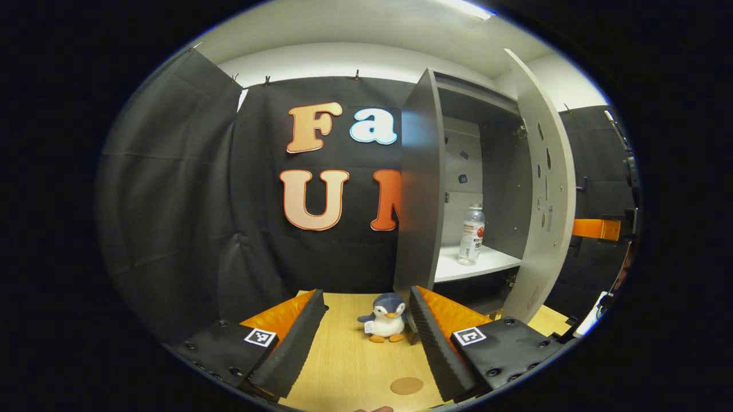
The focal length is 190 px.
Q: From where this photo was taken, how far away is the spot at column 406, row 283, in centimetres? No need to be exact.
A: It's roughly 54 cm from the lens.
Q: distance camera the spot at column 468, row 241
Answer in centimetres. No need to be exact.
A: It's 45 cm away.
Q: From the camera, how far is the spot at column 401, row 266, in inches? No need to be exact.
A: I'd estimate 25 in.
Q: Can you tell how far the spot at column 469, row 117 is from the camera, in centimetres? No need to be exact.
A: The camera is 58 cm from the spot at column 469, row 117.
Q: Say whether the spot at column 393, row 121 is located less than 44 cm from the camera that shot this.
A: No.
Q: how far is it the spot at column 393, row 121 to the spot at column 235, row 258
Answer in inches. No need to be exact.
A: I get 44 in.
